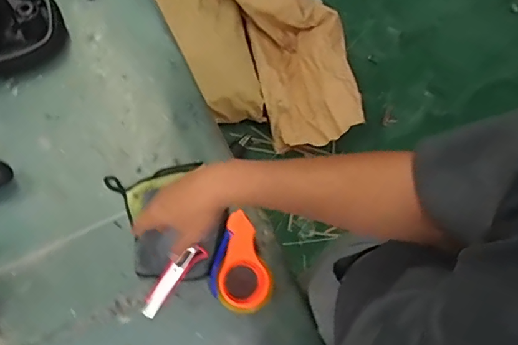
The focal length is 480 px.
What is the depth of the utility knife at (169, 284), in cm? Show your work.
Opposite edges: (201, 247), (142, 313)
True size across the line of sight: about 15.3 cm
Apparent size = sqrt((201 - 142)^2 + (313 - 247)^2) = 89 px
Depth = focal length * true size / apparent size = 480 * 15.3 / 89 = 82.5 cm
